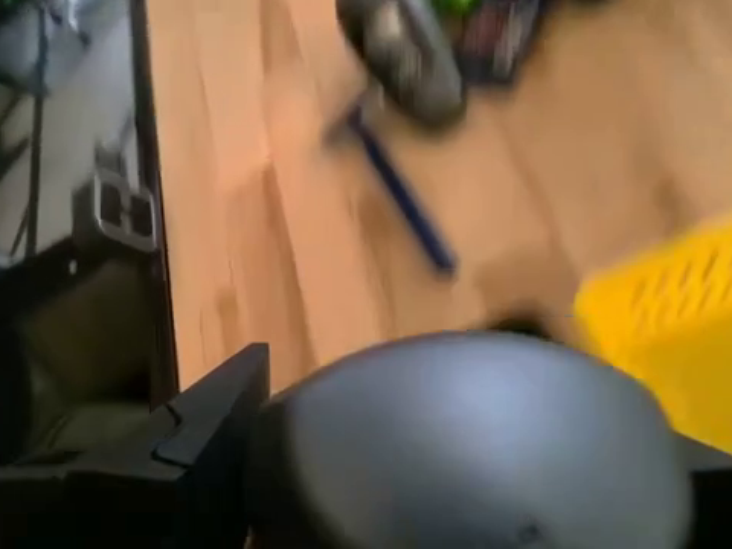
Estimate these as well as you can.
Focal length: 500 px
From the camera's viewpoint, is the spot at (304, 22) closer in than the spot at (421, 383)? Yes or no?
no

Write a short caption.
A blurry view from above of a wooden surface with a few scattered objects and a yellow container.

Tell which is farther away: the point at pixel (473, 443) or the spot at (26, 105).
spot at (26, 105)

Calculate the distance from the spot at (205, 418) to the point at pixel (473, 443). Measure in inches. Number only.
1.4

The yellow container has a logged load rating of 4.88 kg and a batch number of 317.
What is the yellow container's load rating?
The yellow container's load rating is 4.88 kg.

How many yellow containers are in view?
One

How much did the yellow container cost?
I can't tell its price from the photo.

